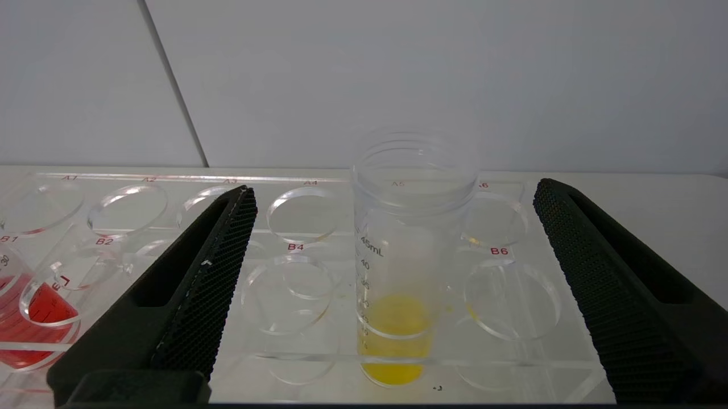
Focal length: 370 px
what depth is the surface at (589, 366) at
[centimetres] 17.1
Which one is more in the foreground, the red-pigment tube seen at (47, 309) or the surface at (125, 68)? red-pigment tube seen at (47, 309)
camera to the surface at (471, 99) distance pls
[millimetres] 240
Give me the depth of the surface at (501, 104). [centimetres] 24.1
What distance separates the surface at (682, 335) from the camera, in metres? 0.068
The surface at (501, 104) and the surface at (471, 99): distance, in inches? 0.8
